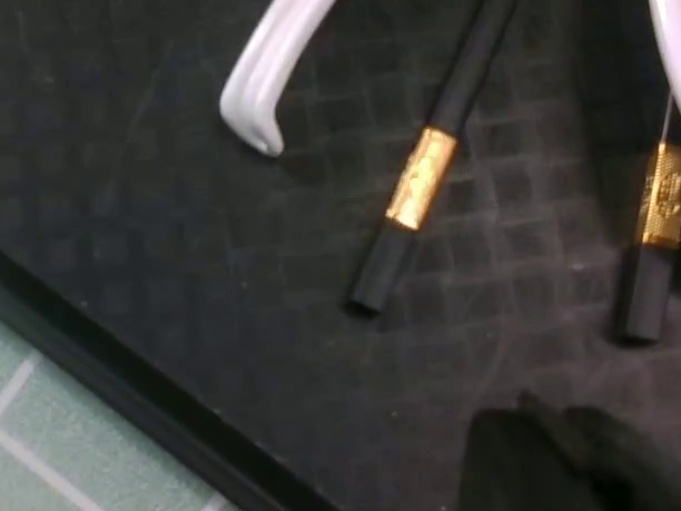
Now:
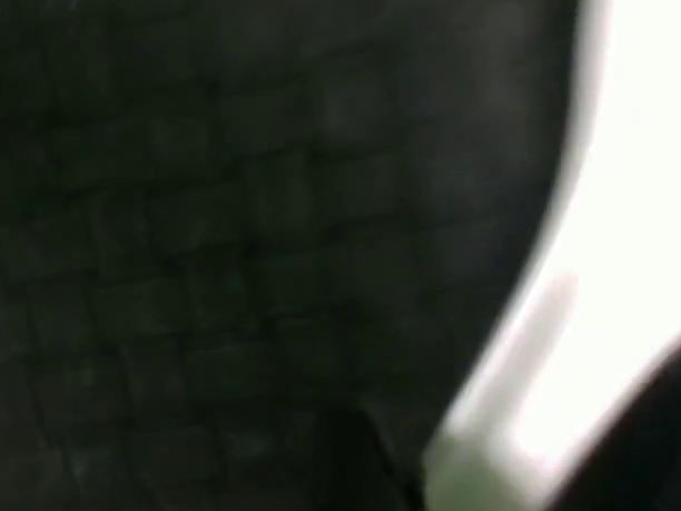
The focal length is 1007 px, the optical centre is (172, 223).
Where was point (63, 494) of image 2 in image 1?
out of view
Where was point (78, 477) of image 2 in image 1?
out of view
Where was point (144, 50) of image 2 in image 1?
out of view
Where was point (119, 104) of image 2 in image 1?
out of view
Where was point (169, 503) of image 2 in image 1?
out of view
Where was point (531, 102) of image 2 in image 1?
out of view
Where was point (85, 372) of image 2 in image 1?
out of view
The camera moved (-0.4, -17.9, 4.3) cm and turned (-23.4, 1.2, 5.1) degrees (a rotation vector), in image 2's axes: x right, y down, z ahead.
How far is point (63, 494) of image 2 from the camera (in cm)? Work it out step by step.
Same point in image 1: out of view, so can't triangulate
Depth ≈ 14.0 cm
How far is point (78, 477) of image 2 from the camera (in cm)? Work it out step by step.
Same point in image 1: out of view, so can't triangulate
Depth ≈ 13.9 cm
